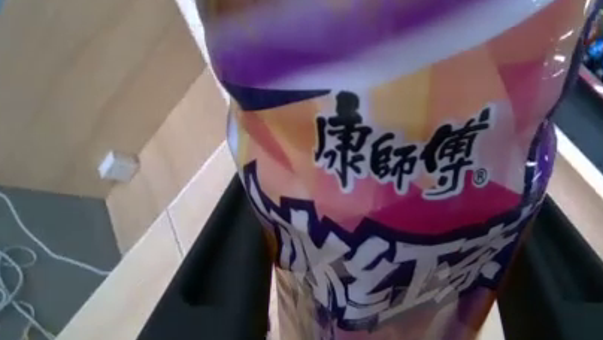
[INFO] point (588,111) depth: 203.8 cm
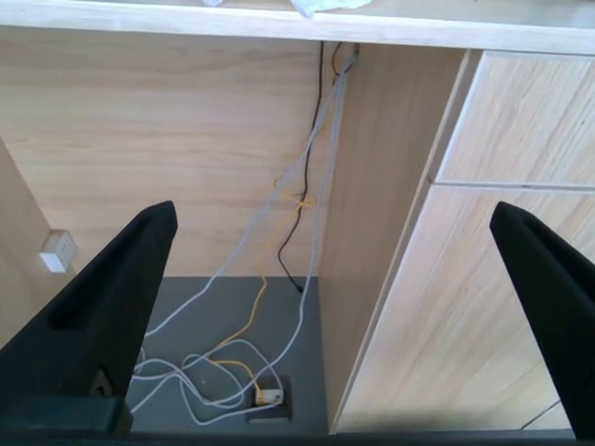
[INFO] point (518,110) depth: 31.3 cm
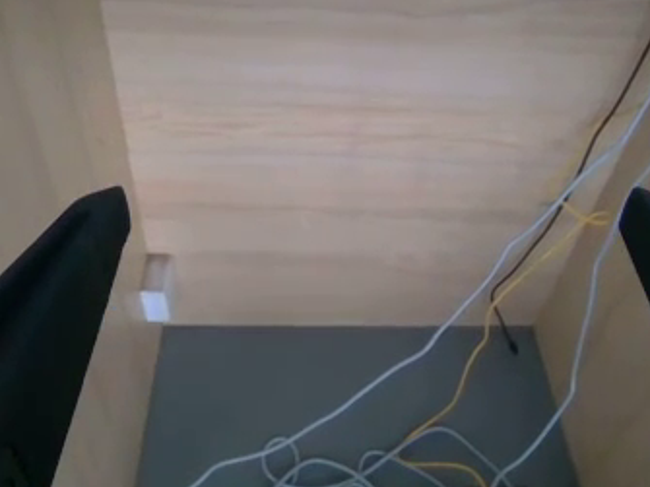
[INFO] point (429,427) depth: 113.6 cm
